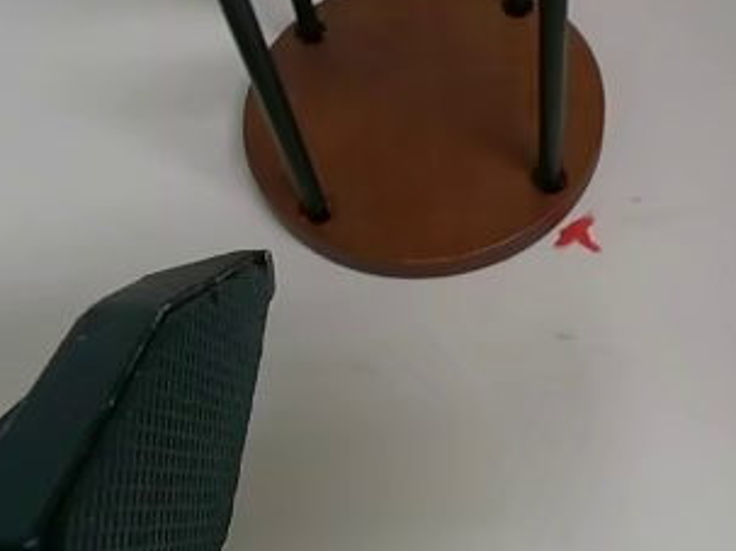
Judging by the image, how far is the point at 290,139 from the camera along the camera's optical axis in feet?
0.747

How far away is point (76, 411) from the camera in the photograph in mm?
70

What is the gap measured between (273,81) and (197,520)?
139mm

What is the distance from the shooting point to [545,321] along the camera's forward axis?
0.249 metres

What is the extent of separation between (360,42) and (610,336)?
11.8cm

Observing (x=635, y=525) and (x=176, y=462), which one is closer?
(x=176, y=462)

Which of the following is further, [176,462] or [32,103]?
[32,103]

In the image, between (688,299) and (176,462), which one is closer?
(176,462)

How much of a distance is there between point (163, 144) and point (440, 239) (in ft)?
0.298

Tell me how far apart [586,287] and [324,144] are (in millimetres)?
85

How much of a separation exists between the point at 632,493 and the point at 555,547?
23 mm

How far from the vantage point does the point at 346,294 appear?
260 mm

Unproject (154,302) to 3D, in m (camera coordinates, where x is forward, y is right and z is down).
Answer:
(0.082, -0.017, 0.002)

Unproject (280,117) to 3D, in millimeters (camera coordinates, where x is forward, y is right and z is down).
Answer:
(219, -19, -36)

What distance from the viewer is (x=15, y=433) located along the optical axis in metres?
0.070

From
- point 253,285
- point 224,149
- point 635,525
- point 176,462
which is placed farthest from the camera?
point 224,149

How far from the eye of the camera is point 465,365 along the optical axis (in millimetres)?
246

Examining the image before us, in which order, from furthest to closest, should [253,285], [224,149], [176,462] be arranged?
1. [224,149]
2. [253,285]
3. [176,462]

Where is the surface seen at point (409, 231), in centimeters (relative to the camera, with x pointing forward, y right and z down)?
(25.9, 1.1, -1.2)

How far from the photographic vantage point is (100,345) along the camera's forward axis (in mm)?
77

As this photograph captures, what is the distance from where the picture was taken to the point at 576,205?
0.863 feet

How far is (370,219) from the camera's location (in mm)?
262

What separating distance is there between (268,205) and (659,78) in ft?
0.399
